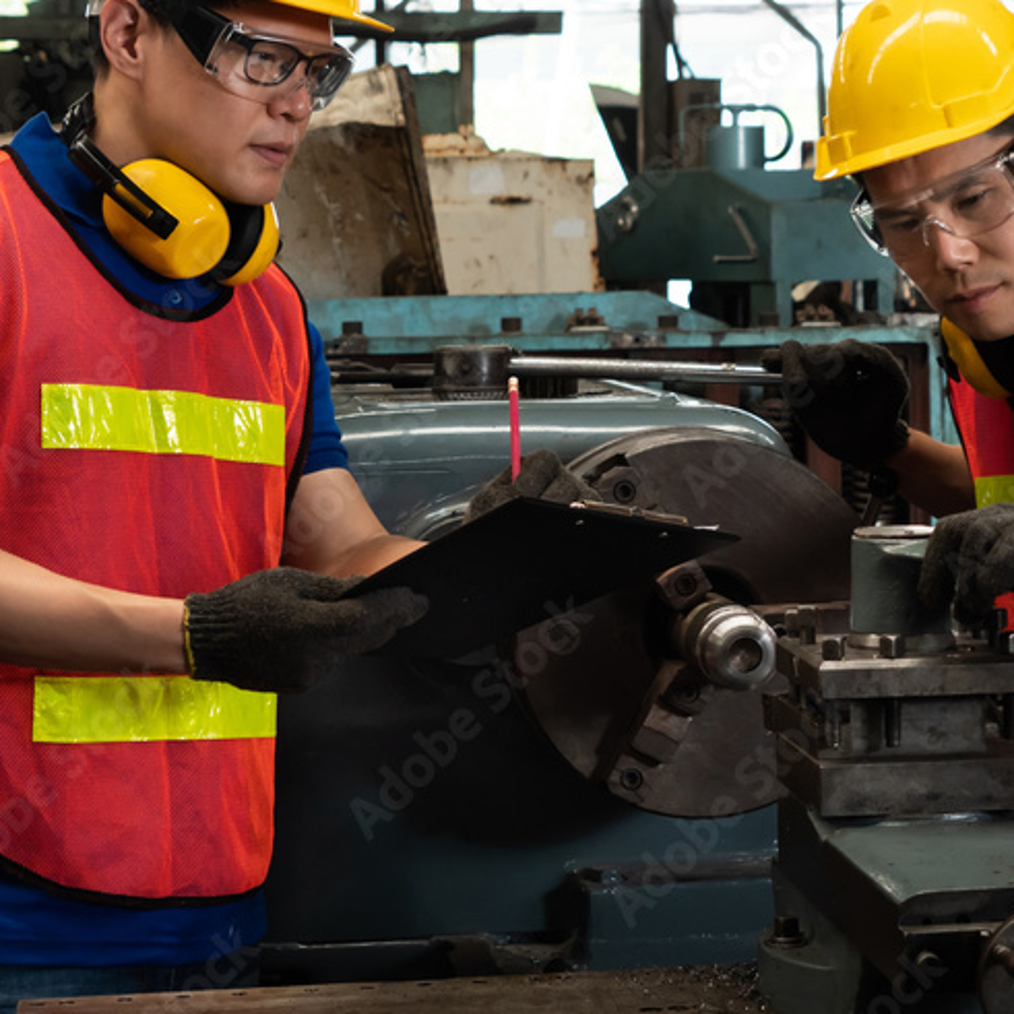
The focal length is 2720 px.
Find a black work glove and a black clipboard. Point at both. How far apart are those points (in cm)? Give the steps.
Black work glove: pixel (288, 628), depth: about 207.4 cm
Black clipboard: pixel (529, 571), depth: about 223.7 cm
Gap across the image: about 18.6 cm
Depth gap = 223.7 - 207.4 = 16.3 cm
Total distance = sqrt(gap across the image^2 + depth gap^2) = sqrt(18.6^2 + 16.3^2) = 24.7 cm
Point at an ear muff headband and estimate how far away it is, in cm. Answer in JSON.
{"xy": [172, 213], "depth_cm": 221.5}
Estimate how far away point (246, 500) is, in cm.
232.3
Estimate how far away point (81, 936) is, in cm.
218.8
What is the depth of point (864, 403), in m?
2.731
